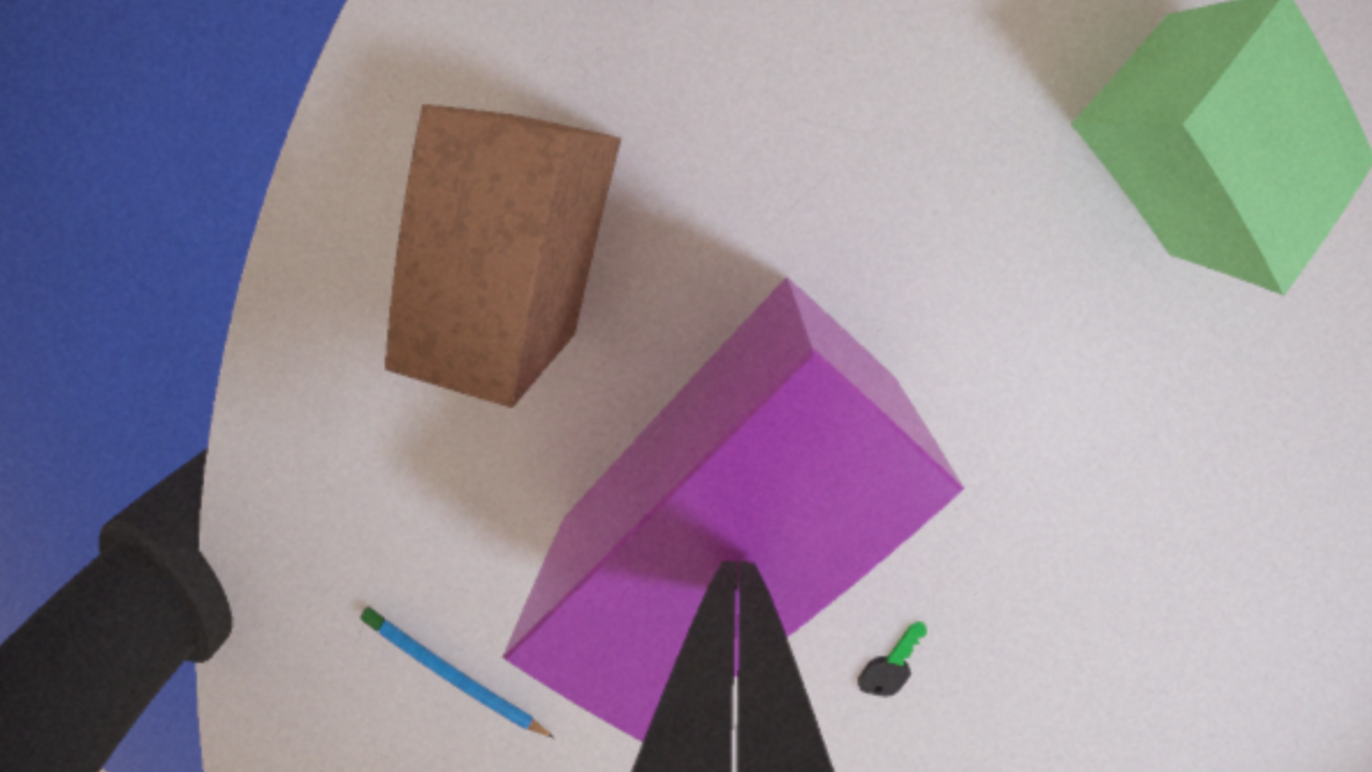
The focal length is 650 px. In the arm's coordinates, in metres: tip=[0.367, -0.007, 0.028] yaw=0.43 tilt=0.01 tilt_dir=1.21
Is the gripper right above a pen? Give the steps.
Pen: pixel (450, 673)
Going straight down, the gripper lands at: (738, 574)
Error right in the picture ≈ -0.121 m
Error up in the picture ≈ -0.114 m
Picture right, in the arm's axes = (cos(yaw), sin(yaw)) = (cos(0.43), sin(0.43)) = (0.909, 0.417)
Picture up, in the arm's axes = (-sin(yaw), cos(yaw)) = (-0.417, 0.909)
Move = error right × picture right + error up × picture up = -0.121 × (0.909, 0.417) + (-0.114) × (-0.417, 0.909) = (-0.062, -0.154) m
Goal = tip + move = (0.367, -0.007) + (-0.062, -0.154) = (0.305, -0.161) m
Distance to move = √((-0.062)² + (-0.154)²) = 0.166 m
Lined up (within 0.02 m)? 0.166 ≥ 0.02, so no
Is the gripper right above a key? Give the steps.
Key: pixel (891, 666)
Going straight down, the gripper lands at: (738, 574)
Error right in the picture ≈ 0.062 m
Error up in the picture ≈ -0.099 m
Picture right, in the arm's axes = (cos(yaw), sin(yaw)) = (cos(0.43), sin(0.43)) = (0.909, 0.417)
Picture up, in the arm's axes = (-sin(yaw), cos(yaw)) = (-0.417, 0.909)
Move = error right × picture right + error up × picture up = 0.062 × (0.909, 0.417) + (-0.099) × (-0.417, 0.909) = (0.098, -0.064) m
Goal = tip + move = (0.367, -0.007) + (0.098, -0.064) = (0.465, -0.071) m
Distance to move = √(0.098² + (-0.064)²) = 0.117 m
Lined up (within 0.02 m)? 0.117 ≥ 0.02, so no
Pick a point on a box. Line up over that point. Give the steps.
Box: pixel (494, 249)
Going straight down, the gripper lands at: (738, 574)
Error right in the picture ≈ -0.051 m
Error up in the picture ≈ 0.069 m
Picture right, in the arm's axes = (cos(yaw), sin(yaw)) = (cos(0.43), sin(0.43)) = (0.909, 0.417)
Picture up, in the arm's axes = (-sin(yaw), cos(yaw)) = (-0.417, 0.909)
Move = error right × picture right + error up × picture up = -0.051 × (0.909, 0.417) + 0.069 × (-0.417, 0.909) = (-0.075, 0.041) m
Goal = tip + move = (0.367, -0.007) + (-0.075, 0.041) = (0.292, 0.034) m
Distance to move = √((-0.075)² + 0.041²) = 0.085 m
Lined up before the move (within 0.02 m)? 0.085 ≥ 0.02, so no
